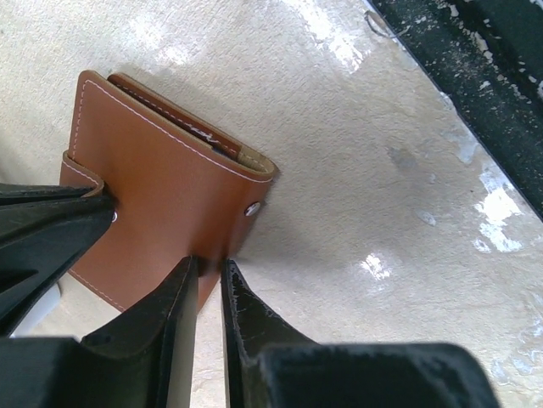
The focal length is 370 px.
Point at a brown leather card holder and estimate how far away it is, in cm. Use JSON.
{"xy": [187, 180], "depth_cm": 13.1}
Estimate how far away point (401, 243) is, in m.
0.12
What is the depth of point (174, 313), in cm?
8.9
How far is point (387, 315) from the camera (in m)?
0.14
